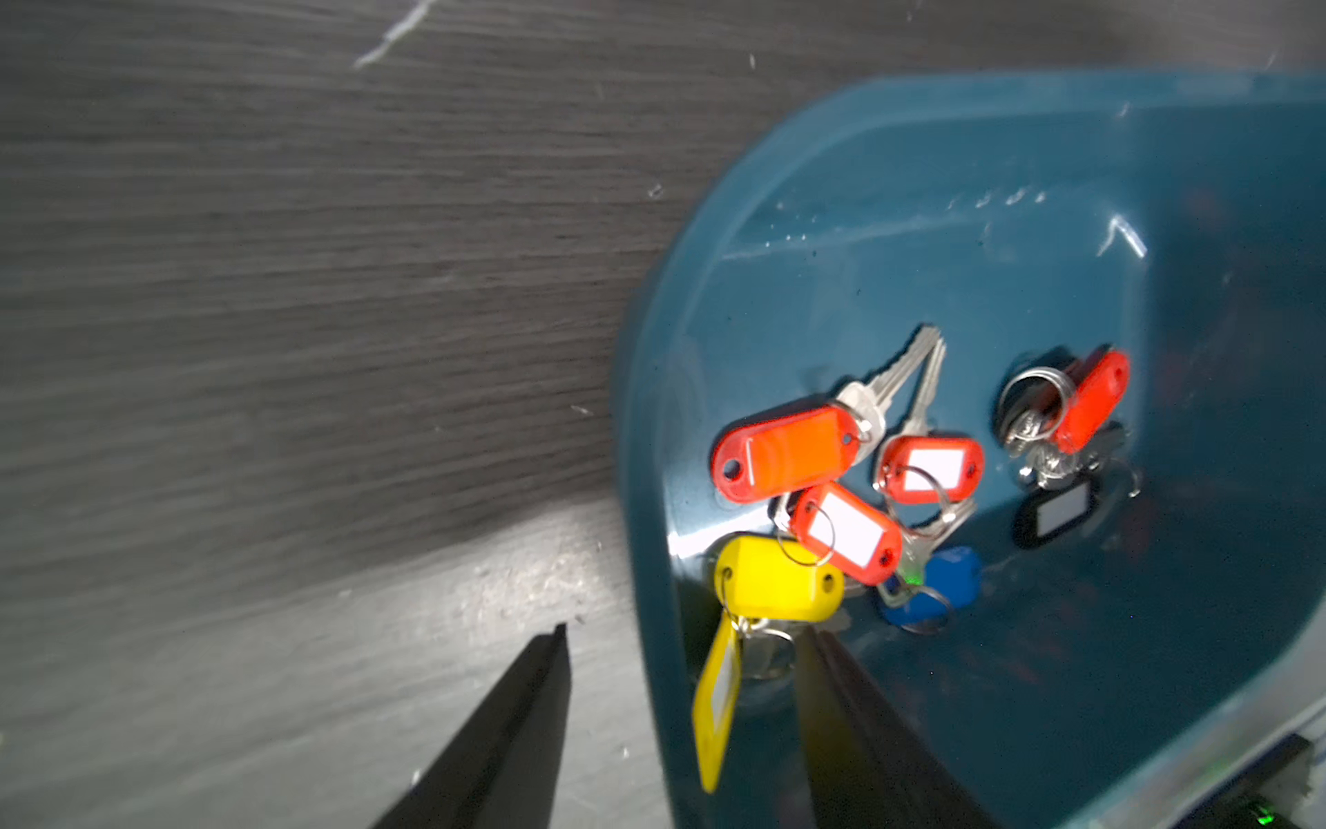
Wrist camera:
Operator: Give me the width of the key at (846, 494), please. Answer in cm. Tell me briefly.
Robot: For the key at (846, 494), the width is 2.1 centimeters.
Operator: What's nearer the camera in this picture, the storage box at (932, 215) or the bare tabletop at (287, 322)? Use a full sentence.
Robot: Of the two, the storage box at (932, 215) and the bare tabletop at (287, 322), the one nearest the camera is the bare tabletop.
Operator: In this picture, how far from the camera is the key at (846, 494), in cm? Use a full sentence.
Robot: Relative to the camera, the key at (846, 494) sits at a depth of 14.5 centimeters.
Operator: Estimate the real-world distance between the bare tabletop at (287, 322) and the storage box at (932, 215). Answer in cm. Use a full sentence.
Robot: The storage box at (932, 215) lies at a distance from the bare tabletop at (287, 322) of about 17.3 centimeters.
